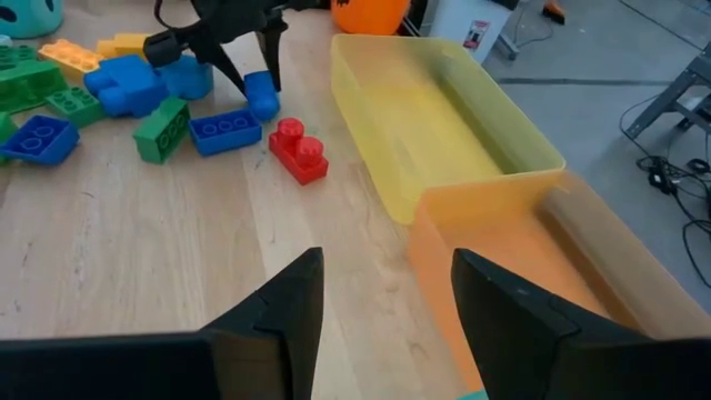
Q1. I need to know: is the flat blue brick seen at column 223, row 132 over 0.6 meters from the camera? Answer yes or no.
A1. no

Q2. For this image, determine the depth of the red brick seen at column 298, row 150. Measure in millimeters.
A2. 342 millimeters

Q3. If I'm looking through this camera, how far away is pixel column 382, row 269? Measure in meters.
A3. 0.315 meters

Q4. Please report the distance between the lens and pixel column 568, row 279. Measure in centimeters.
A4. 35.2 centimeters

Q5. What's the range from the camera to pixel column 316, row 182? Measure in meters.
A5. 0.360 meters

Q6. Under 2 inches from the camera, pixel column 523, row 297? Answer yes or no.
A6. no

